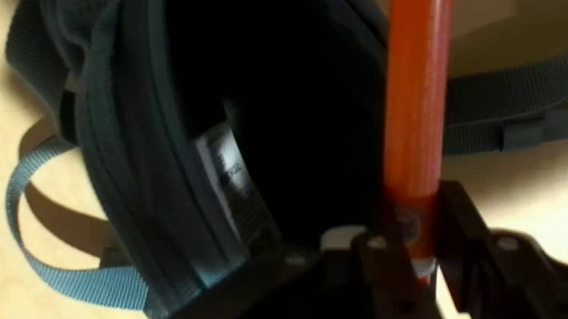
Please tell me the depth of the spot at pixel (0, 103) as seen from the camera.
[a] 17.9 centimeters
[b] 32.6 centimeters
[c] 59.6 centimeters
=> [b]
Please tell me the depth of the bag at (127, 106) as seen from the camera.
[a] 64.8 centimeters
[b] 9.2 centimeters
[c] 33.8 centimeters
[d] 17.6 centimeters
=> [d]
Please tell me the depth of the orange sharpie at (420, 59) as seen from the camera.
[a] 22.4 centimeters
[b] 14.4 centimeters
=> [b]
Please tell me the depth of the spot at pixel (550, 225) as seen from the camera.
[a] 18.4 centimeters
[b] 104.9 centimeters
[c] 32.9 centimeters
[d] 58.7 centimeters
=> [c]
